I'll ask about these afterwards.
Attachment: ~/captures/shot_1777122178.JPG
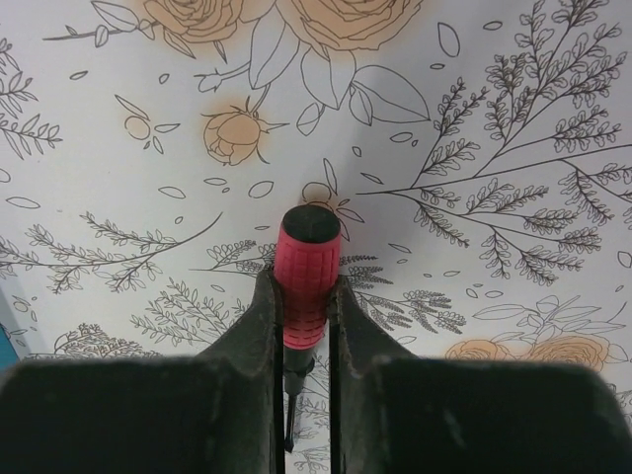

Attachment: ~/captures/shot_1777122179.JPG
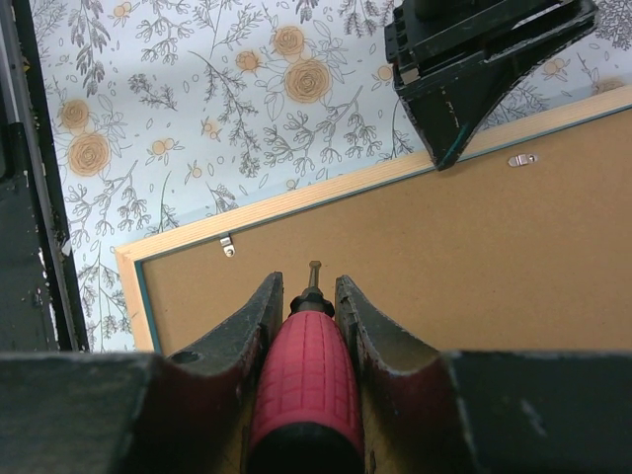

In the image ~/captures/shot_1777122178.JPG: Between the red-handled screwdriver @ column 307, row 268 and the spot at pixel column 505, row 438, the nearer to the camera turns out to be the spot at pixel column 505, row 438.
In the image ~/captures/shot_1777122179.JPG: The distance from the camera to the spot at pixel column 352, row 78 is 0.32 metres.
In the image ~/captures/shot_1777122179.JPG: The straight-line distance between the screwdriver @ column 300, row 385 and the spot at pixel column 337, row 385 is 0.01 metres.
